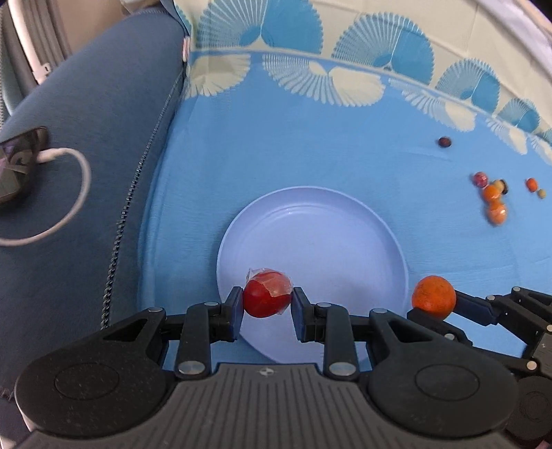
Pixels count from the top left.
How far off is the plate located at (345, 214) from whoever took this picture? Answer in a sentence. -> The plate located at (345, 214) sits 29.5 cm from the camera.
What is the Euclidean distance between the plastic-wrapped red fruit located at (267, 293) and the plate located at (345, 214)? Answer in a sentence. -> The distance of the plastic-wrapped red fruit located at (267, 293) from the plate located at (345, 214) is about 18.6 cm.
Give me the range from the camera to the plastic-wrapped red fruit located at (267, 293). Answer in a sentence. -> The camera sees the plastic-wrapped red fruit located at (267, 293) at a depth of 14.2 cm.
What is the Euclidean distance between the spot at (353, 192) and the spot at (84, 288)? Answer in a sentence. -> A straight line from the spot at (353, 192) to the spot at (84, 288) would be 32.6 cm long.
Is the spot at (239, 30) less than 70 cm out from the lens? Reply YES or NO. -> YES
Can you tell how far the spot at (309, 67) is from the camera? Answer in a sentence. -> The range from the camera to the spot at (309, 67) is 47.2 cm.
